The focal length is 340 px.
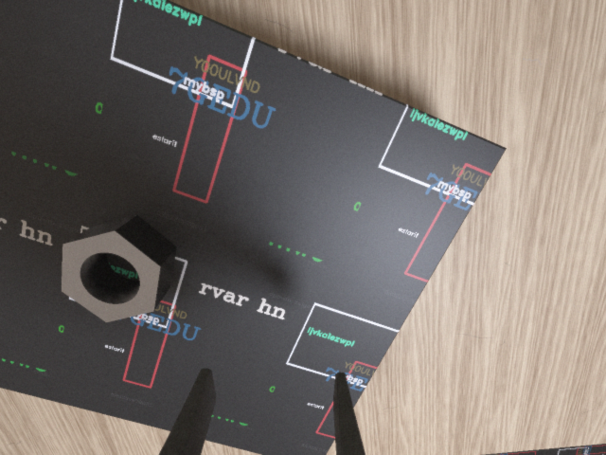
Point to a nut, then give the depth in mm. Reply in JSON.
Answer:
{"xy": [104, 282], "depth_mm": 126}

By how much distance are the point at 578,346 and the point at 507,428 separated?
0.076 meters

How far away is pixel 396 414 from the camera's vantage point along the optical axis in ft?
0.749

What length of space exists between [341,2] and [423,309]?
165 mm

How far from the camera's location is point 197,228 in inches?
5.04

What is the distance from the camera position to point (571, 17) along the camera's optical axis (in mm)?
147

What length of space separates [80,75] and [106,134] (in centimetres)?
1.9

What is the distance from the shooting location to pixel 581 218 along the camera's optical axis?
0.180 meters

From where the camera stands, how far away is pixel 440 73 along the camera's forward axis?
0.154m

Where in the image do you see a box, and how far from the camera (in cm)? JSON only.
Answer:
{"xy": [244, 201], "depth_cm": 12.4}

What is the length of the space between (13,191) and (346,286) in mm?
129

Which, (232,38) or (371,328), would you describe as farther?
(371,328)

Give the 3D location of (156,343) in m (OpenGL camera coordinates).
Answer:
(-0.064, -0.051, -0.146)

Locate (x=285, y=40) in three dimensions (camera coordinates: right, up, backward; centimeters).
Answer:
(-0.8, 8.3, -14.9)

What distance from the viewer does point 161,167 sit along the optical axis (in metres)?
0.120

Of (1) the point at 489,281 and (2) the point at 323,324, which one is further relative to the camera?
(1) the point at 489,281

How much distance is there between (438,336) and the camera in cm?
20.6

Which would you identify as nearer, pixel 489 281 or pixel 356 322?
pixel 356 322

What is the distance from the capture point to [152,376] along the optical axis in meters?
0.153
